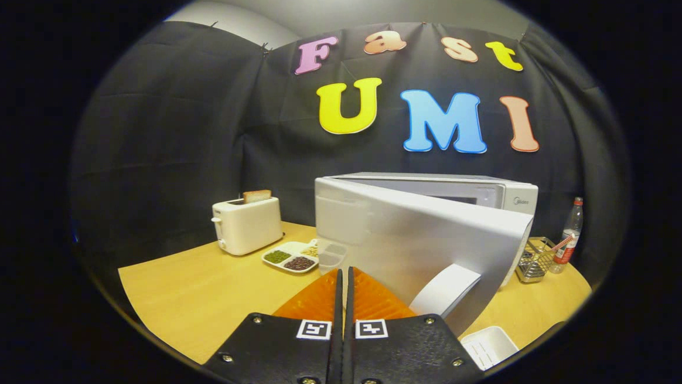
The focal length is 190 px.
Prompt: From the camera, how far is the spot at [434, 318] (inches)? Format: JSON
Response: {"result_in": 2.4}

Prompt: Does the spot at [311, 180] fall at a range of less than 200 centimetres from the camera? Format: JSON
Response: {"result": true}

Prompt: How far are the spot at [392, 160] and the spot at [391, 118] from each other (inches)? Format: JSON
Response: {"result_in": 7.9}

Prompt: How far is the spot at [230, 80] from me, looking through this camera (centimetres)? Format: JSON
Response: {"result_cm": 79.7}

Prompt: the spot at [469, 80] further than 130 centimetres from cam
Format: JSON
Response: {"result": false}

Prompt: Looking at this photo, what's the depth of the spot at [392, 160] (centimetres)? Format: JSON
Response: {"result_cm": 71.3}

